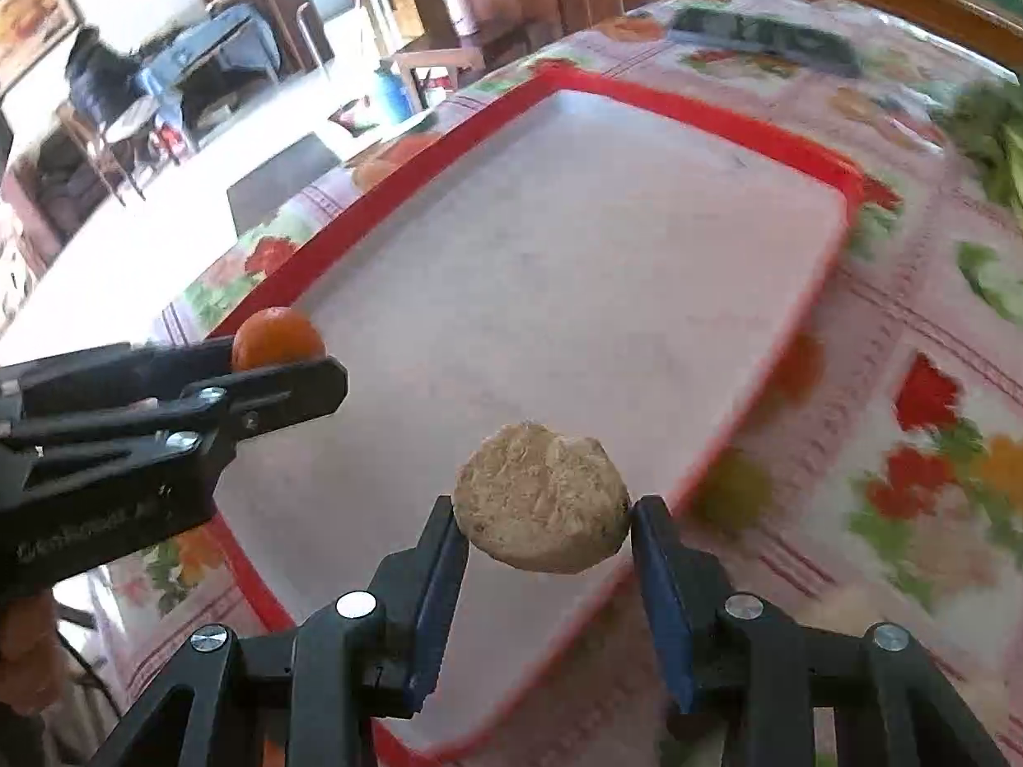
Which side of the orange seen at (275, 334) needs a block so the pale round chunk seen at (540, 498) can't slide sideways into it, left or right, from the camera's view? Right
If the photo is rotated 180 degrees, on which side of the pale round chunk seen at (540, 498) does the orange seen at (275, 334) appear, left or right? Right
